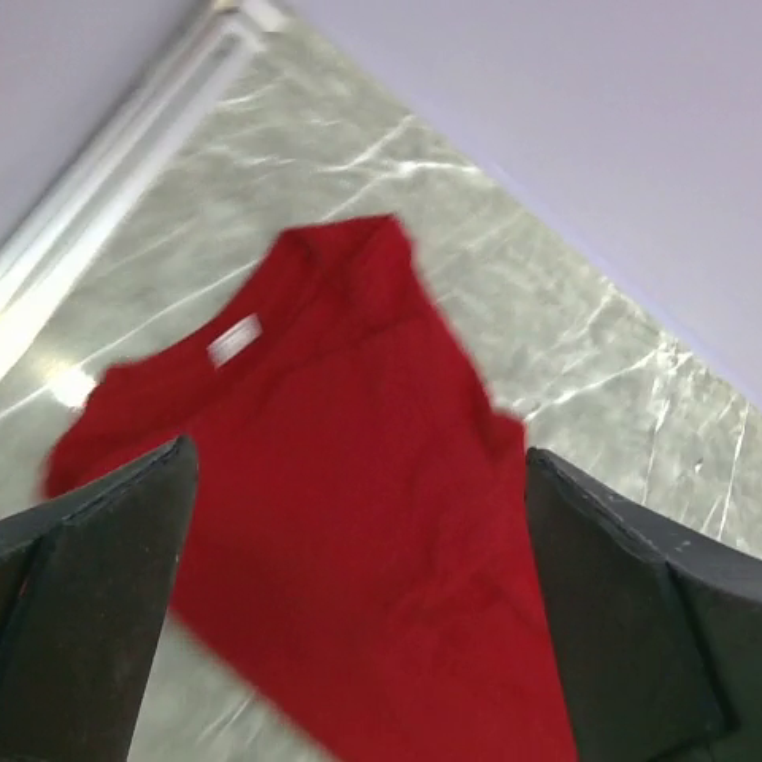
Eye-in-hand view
**Question:** Could you work out the 3D offset from the gripper's fingertips to the small white label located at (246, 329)? Three numbers please, in cm, along the camera axes: x forward, y left, z up.
**Answer:** [26.4, 8.5, 5.5]

